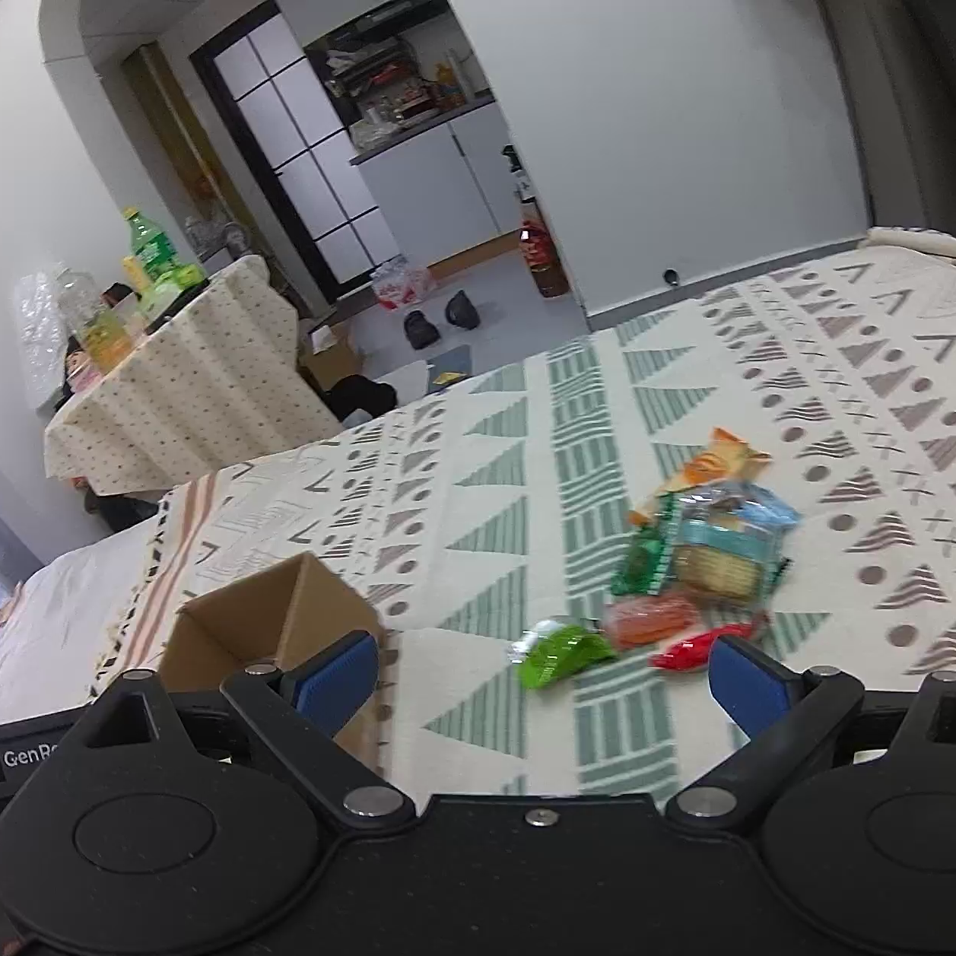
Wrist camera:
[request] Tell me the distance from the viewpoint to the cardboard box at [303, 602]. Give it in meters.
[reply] The distance between the lens and the cardboard box at [303, 602] is 0.320 m.
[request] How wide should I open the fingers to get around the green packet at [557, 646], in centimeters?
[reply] The green packet at [557, 646] has a width of 4.9 cm.
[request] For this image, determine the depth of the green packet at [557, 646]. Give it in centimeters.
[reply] The green packet at [557, 646] is at a depth of 32.0 cm.
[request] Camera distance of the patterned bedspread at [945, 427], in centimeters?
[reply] The range from the camera to the patterned bedspread at [945, 427] is 33.4 cm.
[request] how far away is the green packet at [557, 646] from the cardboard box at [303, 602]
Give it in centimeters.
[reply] As the crow flies, the cardboard box at [303, 602] to the green packet at [557, 646] is 15.5 cm.
